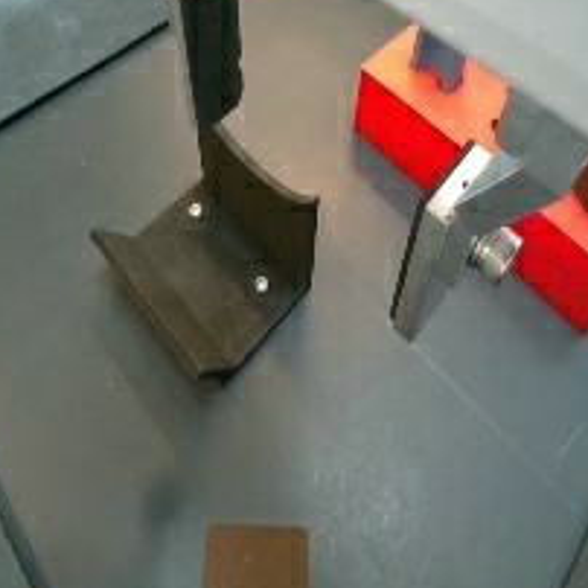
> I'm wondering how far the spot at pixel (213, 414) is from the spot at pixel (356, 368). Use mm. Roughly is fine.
101
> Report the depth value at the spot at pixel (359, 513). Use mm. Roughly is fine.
278
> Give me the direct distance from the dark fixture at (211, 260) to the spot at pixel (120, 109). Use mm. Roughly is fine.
174
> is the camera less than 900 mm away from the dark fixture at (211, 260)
Yes
